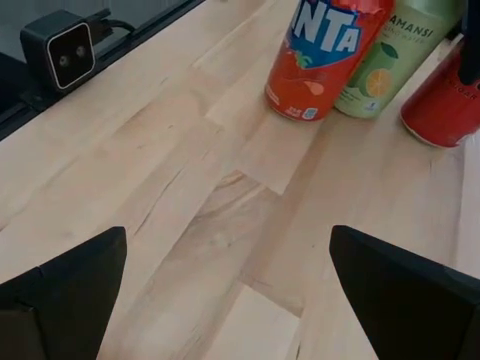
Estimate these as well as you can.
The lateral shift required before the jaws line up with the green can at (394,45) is 13.9 cm to the right.
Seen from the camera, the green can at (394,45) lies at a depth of 24.9 cm.
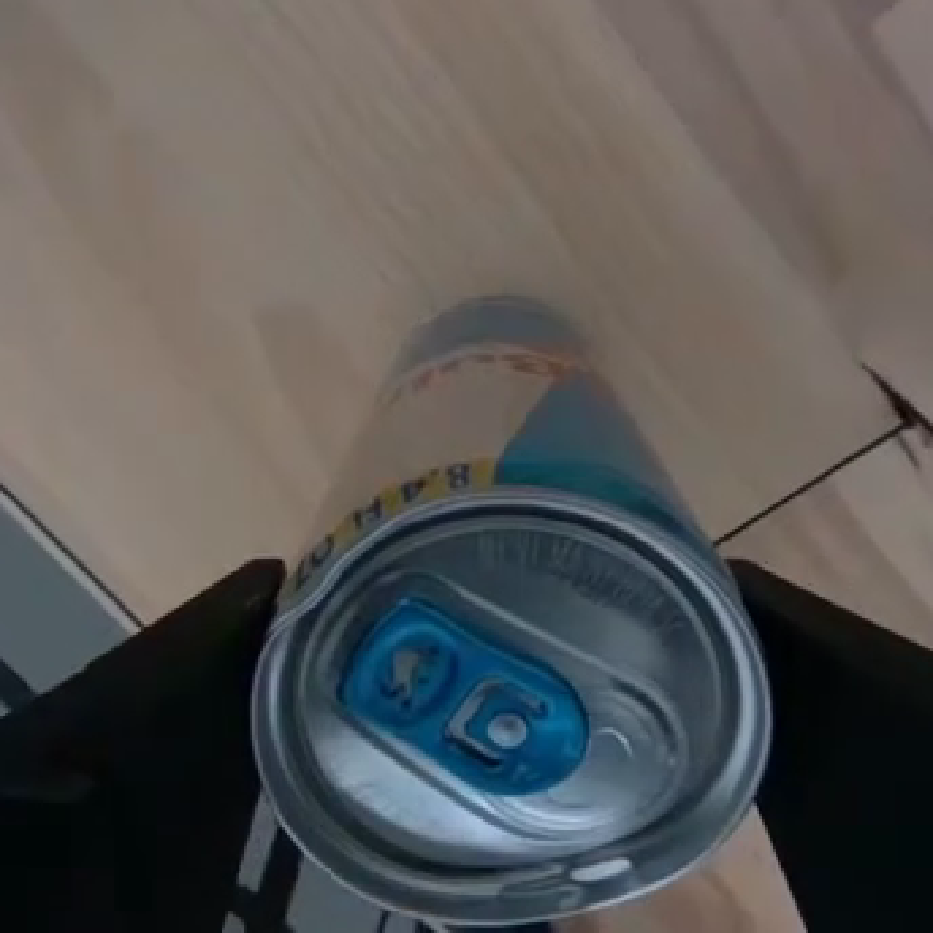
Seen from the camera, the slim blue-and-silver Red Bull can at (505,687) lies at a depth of 8.9 cm.
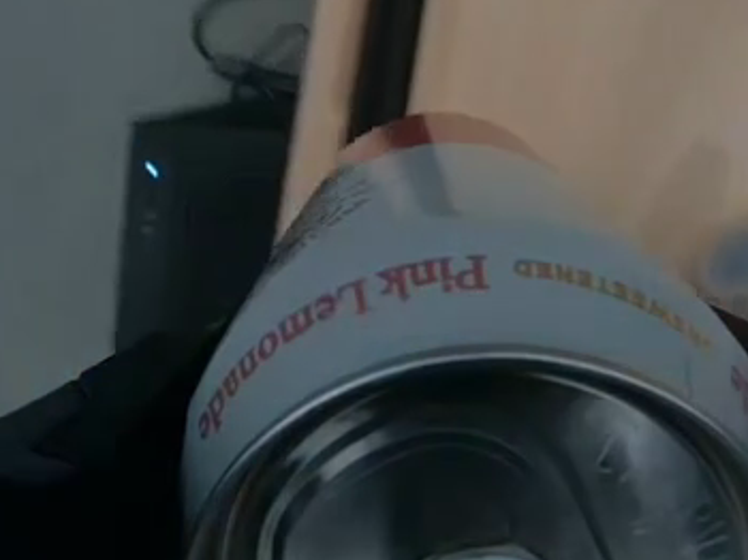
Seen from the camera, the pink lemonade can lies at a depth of 5.8 cm.
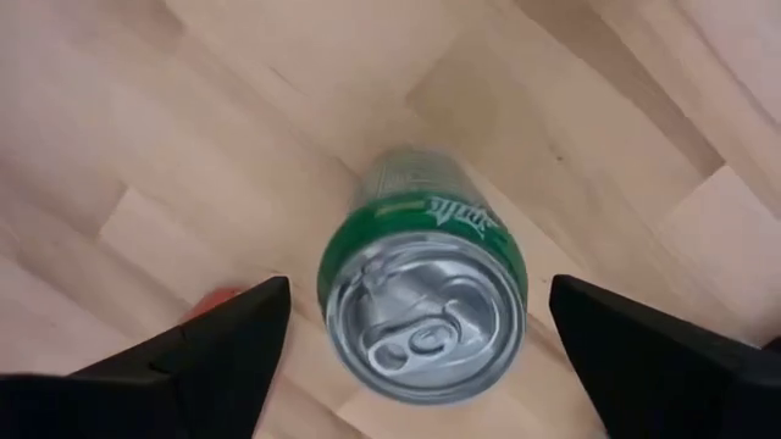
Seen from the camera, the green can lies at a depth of 9.7 cm.
